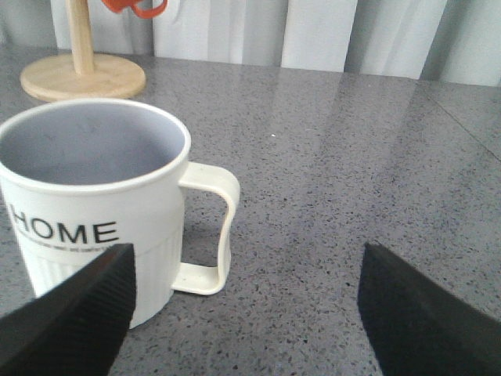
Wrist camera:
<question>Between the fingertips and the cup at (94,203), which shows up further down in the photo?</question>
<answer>The fingertips.</answer>
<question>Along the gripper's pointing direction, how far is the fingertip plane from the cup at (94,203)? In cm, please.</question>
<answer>Approximately 3.6 centimeters.</answer>
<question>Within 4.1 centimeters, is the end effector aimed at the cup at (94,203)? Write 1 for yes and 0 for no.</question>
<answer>0</answer>
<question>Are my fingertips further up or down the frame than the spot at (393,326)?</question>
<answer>Up.</answer>
